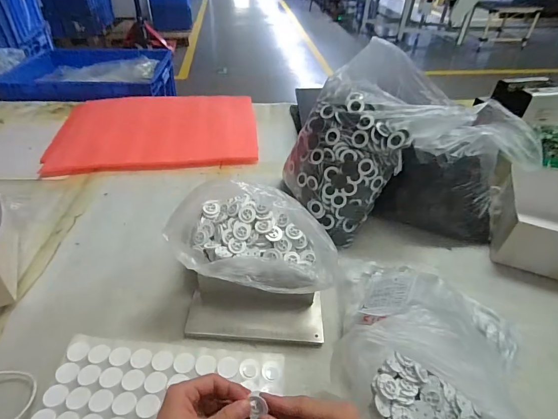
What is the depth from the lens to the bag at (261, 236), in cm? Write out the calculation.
Edges: (164, 227), (337, 269)
True size parallel to the image plane ~ 25.7 cm
Size in pixels = sqrt((337 - 164)**2 + (269 - 227)**2) = 178 px
Focal length ~ 340 px
Distance = focal length * true size / size in pixels = 340 * 25.7 / 178 = 49.1 cm
